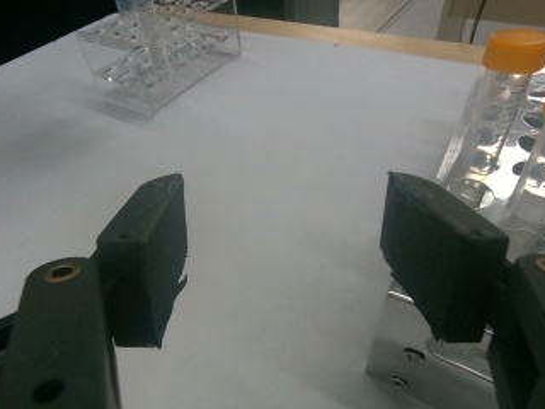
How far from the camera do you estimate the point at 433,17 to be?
223.6cm

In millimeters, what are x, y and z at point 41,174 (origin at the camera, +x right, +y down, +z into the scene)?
(-201, -26, 313)

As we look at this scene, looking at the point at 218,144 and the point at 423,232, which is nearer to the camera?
the point at 423,232

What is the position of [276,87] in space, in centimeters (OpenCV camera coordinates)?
(0.4, -12.2, 38.9)

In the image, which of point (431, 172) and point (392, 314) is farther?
point (431, 172)

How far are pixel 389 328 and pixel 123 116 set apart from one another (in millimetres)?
330

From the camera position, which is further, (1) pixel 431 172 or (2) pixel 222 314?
(1) pixel 431 172

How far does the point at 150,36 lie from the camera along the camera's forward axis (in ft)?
1.107

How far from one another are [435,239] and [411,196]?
0.043 feet

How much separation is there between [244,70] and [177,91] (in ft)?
0.271

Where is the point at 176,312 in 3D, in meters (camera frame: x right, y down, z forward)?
(-0.056, 0.063, 0.212)

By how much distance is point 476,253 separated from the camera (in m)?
0.073

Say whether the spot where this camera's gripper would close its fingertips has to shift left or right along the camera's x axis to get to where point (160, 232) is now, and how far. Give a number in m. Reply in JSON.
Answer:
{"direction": "left", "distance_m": 0.029}

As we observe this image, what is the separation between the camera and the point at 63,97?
41.0cm

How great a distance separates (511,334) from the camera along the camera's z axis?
7.0 centimetres

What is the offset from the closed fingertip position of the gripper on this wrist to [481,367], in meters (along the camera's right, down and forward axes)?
(0.071, 0.052, 0.023)

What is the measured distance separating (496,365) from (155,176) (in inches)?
10.75

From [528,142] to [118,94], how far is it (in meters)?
0.349

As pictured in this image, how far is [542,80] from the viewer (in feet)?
0.735

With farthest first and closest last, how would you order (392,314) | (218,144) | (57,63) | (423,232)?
(57,63), (218,144), (392,314), (423,232)

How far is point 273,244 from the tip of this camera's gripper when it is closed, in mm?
133

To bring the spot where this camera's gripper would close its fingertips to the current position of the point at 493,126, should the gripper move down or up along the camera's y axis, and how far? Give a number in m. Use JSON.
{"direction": "up", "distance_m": 0.039}

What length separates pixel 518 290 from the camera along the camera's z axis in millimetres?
69

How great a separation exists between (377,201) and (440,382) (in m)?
0.133

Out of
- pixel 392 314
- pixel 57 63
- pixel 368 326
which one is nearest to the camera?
pixel 392 314

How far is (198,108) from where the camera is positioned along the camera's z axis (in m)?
0.373

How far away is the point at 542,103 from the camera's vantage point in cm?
20.7
